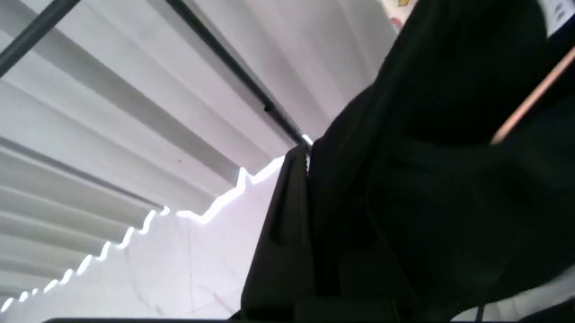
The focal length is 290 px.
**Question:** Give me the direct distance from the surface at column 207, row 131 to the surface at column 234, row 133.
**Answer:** Estimated: 113 millimeters.

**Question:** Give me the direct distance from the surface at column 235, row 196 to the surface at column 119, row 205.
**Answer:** Estimated: 670 millimeters.

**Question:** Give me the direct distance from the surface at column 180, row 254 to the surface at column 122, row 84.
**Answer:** Estimated: 940 millimeters.

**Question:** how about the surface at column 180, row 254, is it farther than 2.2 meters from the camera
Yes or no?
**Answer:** no

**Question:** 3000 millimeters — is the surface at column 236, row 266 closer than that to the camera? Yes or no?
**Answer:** yes

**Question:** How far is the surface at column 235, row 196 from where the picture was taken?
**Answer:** Maybe 1543 millimeters.

